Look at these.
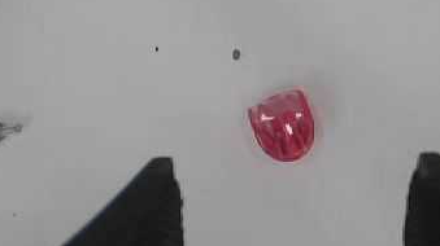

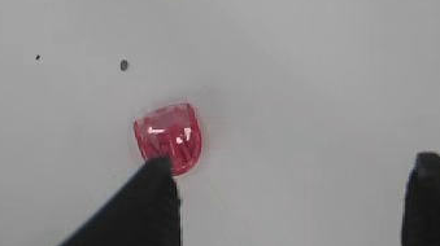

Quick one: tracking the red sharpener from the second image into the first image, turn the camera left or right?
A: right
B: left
A
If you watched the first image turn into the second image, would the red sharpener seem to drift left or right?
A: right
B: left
B
